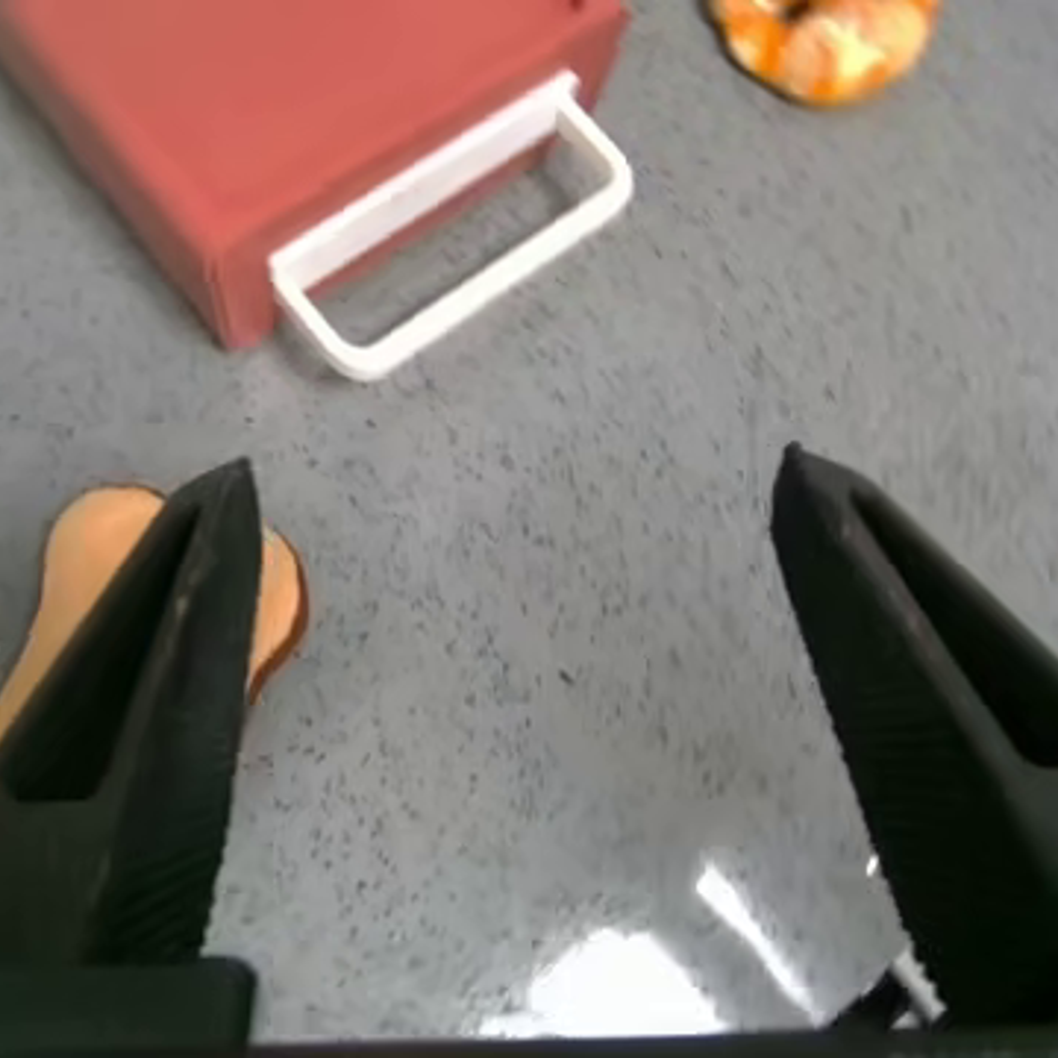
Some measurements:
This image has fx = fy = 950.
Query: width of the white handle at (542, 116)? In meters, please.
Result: I'd say 0.058 m.
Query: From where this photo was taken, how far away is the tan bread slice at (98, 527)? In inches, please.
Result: 13.5 in.
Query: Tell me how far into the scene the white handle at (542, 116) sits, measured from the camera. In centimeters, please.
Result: Around 38.2 cm.
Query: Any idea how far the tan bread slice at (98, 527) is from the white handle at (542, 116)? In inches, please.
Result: It comes to 9.3 in.
